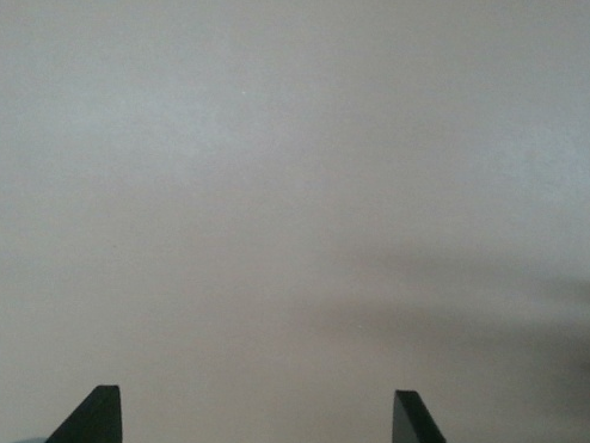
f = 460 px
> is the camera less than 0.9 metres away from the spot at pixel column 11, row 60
yes
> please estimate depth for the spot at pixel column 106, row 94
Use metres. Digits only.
0.616
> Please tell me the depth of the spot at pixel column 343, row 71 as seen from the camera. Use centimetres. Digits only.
60.2
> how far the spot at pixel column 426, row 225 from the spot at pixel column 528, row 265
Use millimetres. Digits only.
145
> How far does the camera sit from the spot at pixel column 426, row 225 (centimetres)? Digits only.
61.4
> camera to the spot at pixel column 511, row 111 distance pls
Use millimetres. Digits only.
598
